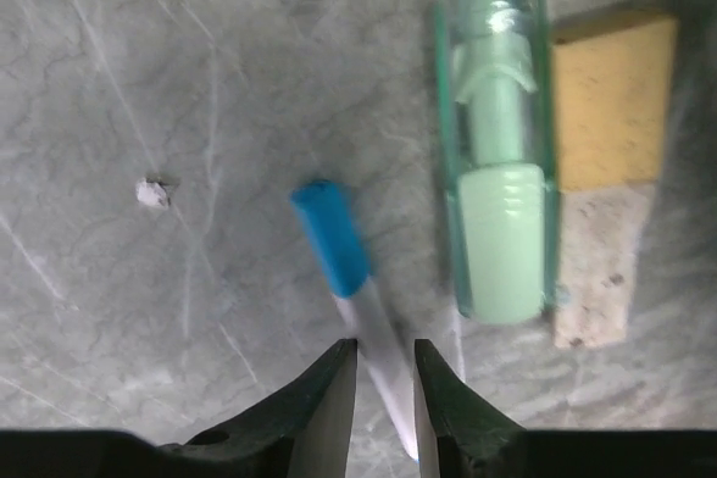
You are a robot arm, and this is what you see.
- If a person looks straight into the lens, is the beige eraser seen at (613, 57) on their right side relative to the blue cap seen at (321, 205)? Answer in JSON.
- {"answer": "no"}
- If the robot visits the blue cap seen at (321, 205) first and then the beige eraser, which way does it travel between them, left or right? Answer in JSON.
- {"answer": "right"}
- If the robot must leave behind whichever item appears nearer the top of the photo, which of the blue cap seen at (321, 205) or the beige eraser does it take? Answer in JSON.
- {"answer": "the blue cap"}
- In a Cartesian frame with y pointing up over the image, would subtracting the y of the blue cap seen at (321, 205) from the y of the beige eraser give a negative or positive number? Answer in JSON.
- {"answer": "positive"}
